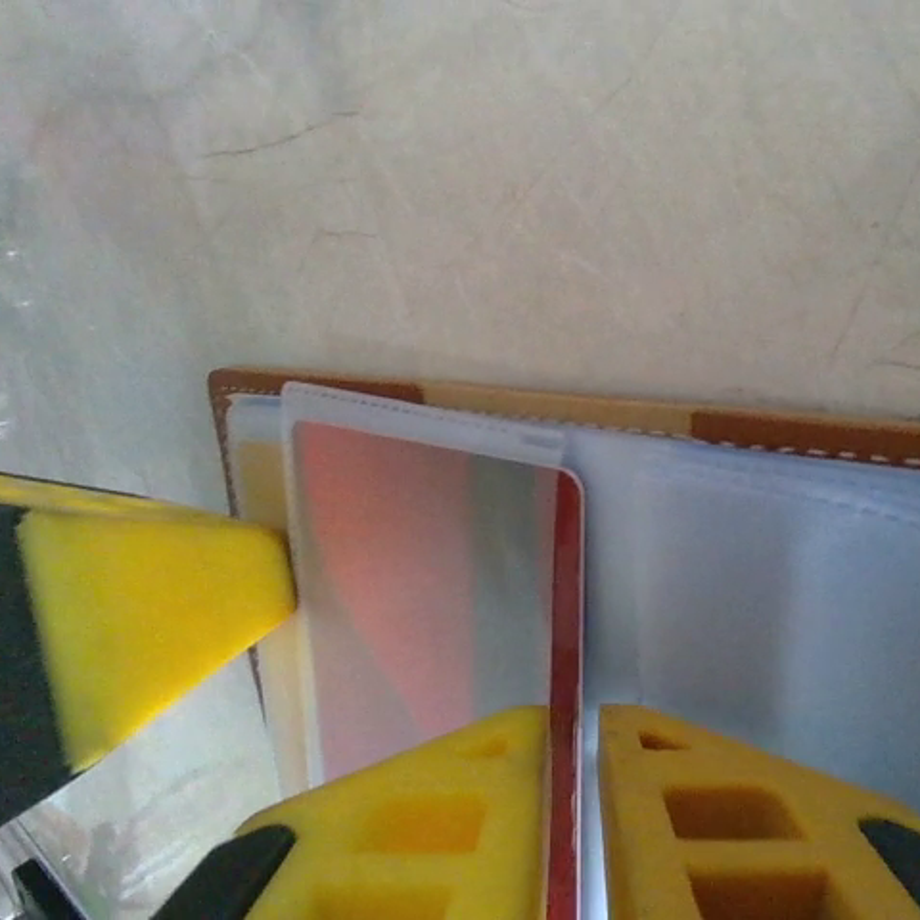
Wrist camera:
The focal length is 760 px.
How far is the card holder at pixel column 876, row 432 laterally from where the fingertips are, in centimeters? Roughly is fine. Right by 3 centimeters
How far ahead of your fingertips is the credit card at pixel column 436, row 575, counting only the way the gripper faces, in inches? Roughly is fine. Around 1 inch
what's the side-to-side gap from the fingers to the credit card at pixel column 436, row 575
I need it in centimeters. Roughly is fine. Left by 2 centimeters
